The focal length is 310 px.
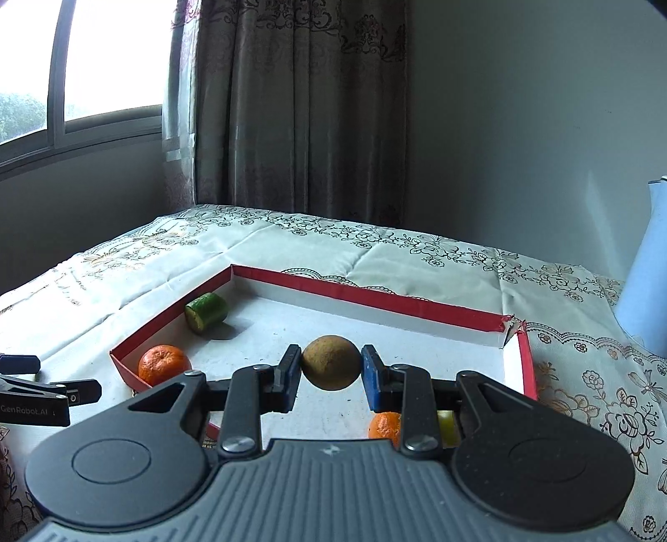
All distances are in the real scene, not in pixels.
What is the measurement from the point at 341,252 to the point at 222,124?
526 mm

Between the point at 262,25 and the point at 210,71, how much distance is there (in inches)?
8.29

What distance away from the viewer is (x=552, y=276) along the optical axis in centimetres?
43.1

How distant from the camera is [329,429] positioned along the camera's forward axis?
0.201 m

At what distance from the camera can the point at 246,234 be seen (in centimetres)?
53.0

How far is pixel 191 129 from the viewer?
674mm

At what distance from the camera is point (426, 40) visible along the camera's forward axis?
36.66 inches

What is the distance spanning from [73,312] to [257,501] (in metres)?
0.412

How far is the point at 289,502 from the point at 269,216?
0.637 meters

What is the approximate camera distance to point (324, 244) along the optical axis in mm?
500

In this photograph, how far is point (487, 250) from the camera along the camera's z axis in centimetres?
51.0

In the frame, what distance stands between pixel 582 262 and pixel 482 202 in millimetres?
421

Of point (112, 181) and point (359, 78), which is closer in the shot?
point (112, 181)

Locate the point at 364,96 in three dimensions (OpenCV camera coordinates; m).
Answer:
(0.125, -0.675, 1.019)

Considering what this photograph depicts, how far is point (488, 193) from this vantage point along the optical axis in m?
0.969

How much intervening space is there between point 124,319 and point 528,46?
1.259m

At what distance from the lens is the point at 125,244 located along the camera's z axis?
50.5cm

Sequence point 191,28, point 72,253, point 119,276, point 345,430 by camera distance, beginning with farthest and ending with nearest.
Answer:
point 72,253, point 191,28, point 119,276, point 345,430

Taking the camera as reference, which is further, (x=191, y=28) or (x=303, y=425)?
(x=191, y=28)

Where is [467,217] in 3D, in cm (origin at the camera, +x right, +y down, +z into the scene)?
(50.7, -22.6, 106.5)

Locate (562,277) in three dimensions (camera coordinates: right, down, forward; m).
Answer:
(0.398, -0.002, 0.428)

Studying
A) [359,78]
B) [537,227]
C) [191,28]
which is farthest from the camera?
[359,78]

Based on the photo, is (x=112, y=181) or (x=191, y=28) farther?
(x=112, y=181)
